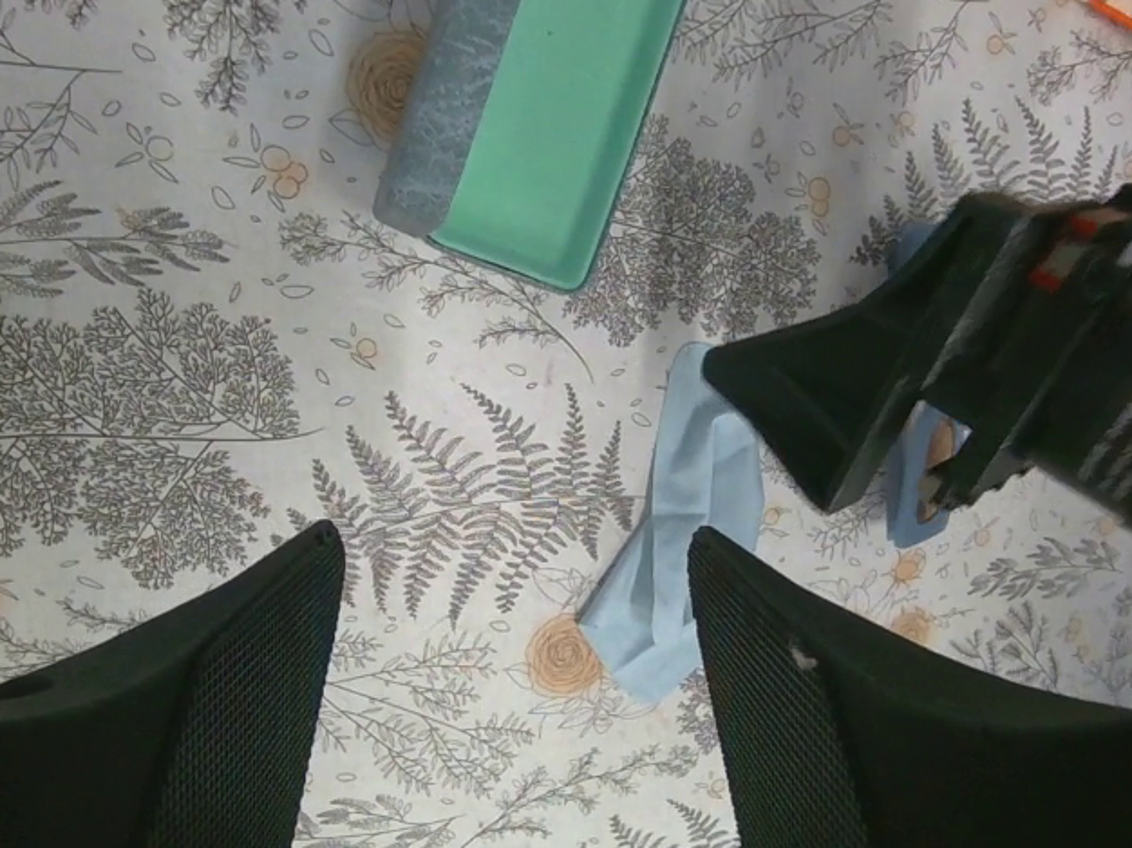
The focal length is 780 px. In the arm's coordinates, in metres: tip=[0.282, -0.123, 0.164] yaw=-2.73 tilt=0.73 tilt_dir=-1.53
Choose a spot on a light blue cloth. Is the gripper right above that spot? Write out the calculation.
Light blue cloth: at (704, 480)
Spot straight below the gripper: (394, 412)
Offset right in the image ≈ 0.128 m
Offset up in the image ≈ -0.033 m
Image right, in the arm's axes = (cos(yaw), sin(yaw)) = (cos(-2.73), sin(-2.73)) = (-0.916, -0.400)
Image up, in the arm's axes = (-sin(yaw), cos(yaw)) = (0.400, -0.916)
Move = offset right × image right + offset up × image up = 0.128 × (-0.916, -0.400) + (-0.033) × (0.400, -0.916) = (-0.130, -0.021) m
Target = tip + move = (0.282, -0.123) + (-0.130, -0.021) = (0.152, -0.144) m
Distance to move = √((-0.130)² + (-0.021)²) = 0.132 m
Lined up (within 0.02 m)? 0.132 ≥ 0.02, so no
